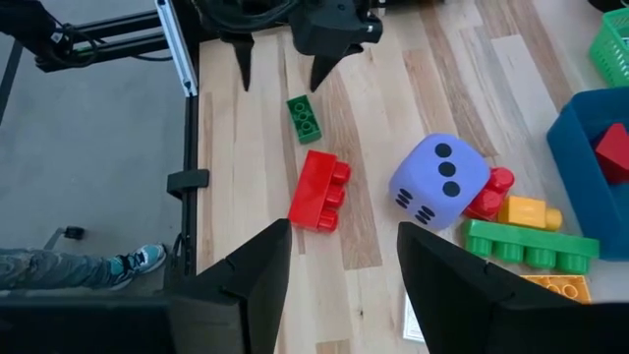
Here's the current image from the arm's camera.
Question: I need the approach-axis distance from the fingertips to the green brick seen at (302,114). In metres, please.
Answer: 0.346 m in the pointing direction.

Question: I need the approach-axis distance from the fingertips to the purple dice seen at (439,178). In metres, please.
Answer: 0.209 m in the pointing direction.

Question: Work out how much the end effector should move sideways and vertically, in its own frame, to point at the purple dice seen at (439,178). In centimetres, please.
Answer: Shift 11.7 cm right and 5.8 cm down.

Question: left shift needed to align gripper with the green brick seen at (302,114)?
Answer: yep

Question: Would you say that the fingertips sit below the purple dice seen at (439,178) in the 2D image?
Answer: Yep.

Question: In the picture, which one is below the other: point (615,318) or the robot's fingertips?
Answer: In the picture, point (615,318) is below the robot's fingertips.

